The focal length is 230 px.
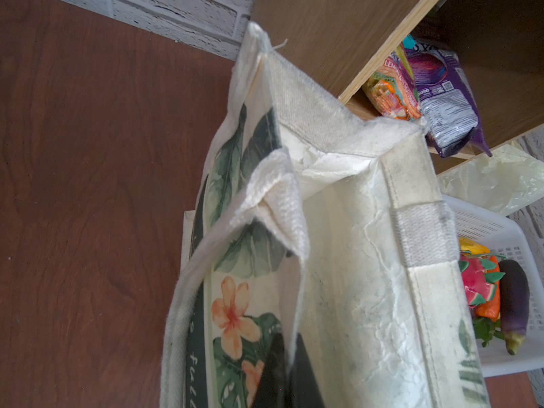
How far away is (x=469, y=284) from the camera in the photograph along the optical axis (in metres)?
0.367

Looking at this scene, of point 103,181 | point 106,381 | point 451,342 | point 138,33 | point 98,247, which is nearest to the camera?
point 451,342

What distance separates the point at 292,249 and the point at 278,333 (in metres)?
0.028

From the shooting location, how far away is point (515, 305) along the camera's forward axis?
0.408 m

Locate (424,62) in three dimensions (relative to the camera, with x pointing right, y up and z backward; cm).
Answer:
(20.5, 17.7, -29.9)

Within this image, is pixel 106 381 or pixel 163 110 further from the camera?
pixel 163 110

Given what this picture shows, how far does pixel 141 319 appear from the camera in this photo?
10.23 inches

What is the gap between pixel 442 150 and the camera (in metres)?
0.274

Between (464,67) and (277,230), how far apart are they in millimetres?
478

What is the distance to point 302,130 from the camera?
0.139m

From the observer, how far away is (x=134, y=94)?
1.136ft

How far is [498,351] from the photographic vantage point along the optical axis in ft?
1.212

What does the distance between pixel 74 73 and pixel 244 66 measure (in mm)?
330

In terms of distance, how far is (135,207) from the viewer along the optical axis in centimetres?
29.6

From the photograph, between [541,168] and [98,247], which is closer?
[98,247]

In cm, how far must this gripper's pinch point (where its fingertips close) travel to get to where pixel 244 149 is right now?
8.6

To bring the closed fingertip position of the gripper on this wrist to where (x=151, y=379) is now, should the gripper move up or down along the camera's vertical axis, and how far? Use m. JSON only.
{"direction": "down", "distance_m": 0.119}

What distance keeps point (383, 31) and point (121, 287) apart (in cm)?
32.7

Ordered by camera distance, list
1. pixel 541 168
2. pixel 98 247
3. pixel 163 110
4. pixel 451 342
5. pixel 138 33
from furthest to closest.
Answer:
pixel 541 168
pixel 138 33
pixel 163 110
pixel 98 247
pixel 451 342

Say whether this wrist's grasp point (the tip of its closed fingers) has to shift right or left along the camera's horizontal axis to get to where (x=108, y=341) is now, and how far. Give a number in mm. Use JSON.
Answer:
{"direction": "left", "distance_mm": 173}

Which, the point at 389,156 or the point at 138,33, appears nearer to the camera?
the point at 389,156

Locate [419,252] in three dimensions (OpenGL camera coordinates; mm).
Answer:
(107, -33, -157)

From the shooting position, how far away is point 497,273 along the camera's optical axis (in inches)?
16.75

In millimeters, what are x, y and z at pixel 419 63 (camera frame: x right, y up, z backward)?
(198, 175, -299)

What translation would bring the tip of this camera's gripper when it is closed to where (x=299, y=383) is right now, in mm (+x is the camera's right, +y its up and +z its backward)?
(2, 6, 28)

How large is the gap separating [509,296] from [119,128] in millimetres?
734

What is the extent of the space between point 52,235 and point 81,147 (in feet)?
0.338
